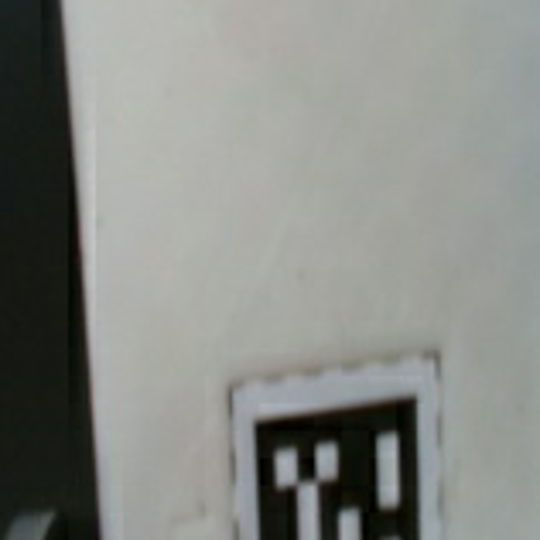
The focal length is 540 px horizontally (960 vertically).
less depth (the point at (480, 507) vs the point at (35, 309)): the point at (480, 507)
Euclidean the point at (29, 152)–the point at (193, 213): 20 cm
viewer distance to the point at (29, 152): 23 cm
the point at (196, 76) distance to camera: 6 cm
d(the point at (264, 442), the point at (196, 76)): 2 cm
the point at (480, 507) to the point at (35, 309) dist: 22 cm
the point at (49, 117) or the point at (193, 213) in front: the point at (193, 213)
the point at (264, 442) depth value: 6 cm
